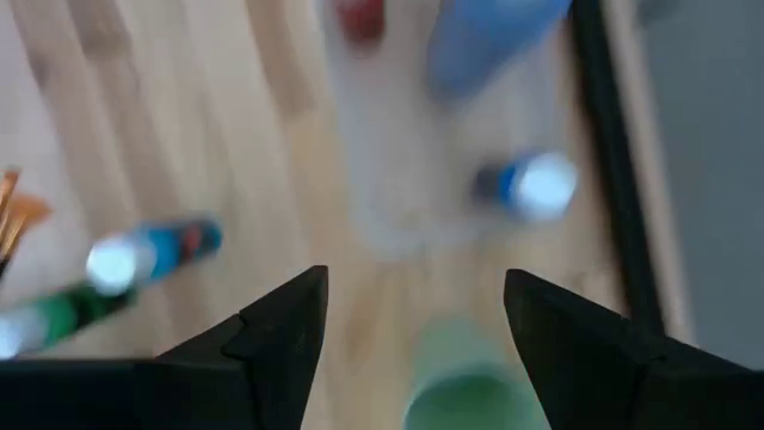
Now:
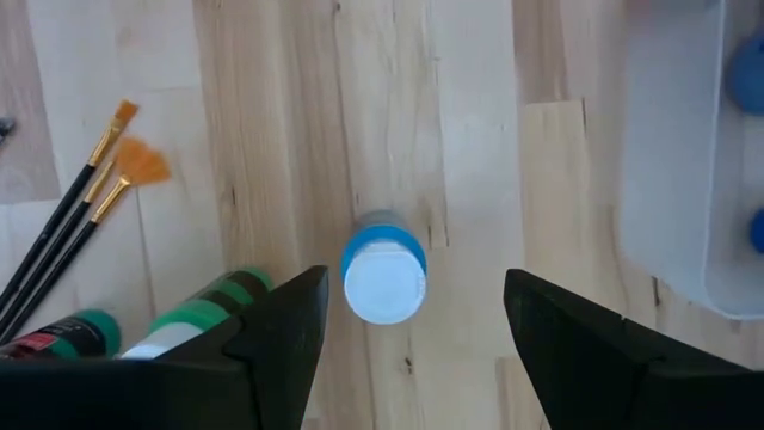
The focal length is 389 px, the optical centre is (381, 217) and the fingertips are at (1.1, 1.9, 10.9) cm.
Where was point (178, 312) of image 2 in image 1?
[33, 301]
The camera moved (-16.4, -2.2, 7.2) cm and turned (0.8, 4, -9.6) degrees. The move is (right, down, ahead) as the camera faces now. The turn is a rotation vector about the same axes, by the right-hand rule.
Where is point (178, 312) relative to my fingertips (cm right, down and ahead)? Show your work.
Match in image 1: (33, 301)
Lens distortion: small
With the camera's turn undone = (33, 301) rotated by (-0.8, -4, 9.6) degrees = (-31, 247)
Parallax in x = -31 - 178 = -209 px
Pixels from centre = -31 - 381 = -412 px
Depth = (focal length × move right - pixels from centre × move ahead) / parallax = (389 × (-16.4) - (-412) × 7.2) / (-209) = (-6379.6 - (-2966.4)) / (-209) = -3413.2 / (-209) = 16.3 cm
Right of the camera = (x - centre x) × depth / focal length = (178 - 381) × 16.3 / 389 = -8.5 cm
Down from the camera = (y - centre y) × depth / focal length = (312 - 217) × 16.3 / 389 = 4.0 cm
Offset = (right, down, depth) - fingertips = (-8.5, 4.0, 16.3) - (1.1, 1.9, 10.9) = (-9.6, 2.1, 5.4) cm
If I closed now, would that point be between the fingertips? no
